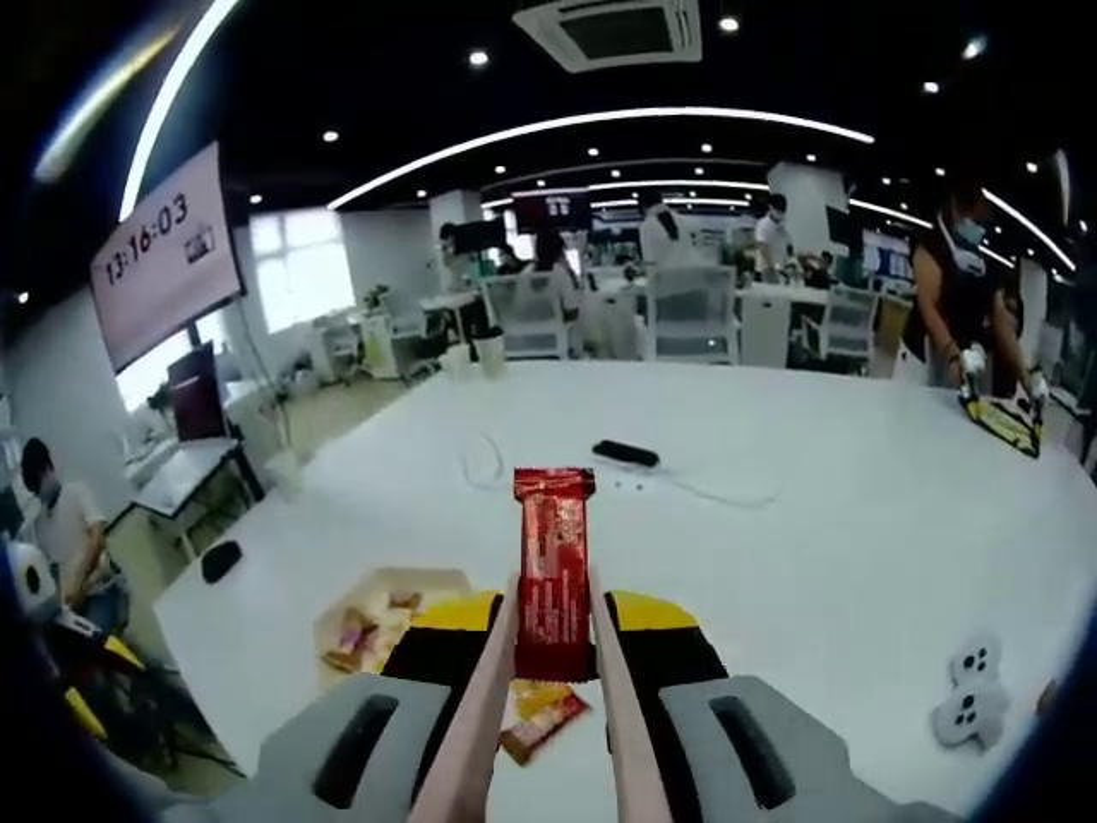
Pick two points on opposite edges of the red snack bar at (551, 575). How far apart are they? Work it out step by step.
True size ~ 2.4 cm
Edge pixels: (521, 575), (587, 575)
Size in the image = 587 - 521 = 66 px
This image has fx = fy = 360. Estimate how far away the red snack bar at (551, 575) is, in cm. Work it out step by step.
Depth = focal length * true size / size in the image = 360 * 2.4 / 66 = 13.1 cm
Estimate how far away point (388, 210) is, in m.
4.805
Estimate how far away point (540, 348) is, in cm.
212.5
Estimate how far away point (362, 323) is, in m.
3.601
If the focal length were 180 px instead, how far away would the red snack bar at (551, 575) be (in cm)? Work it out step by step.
Depth = focal length * true size / size in the image = 180 * 2.4 / 66 = 6.5 cm
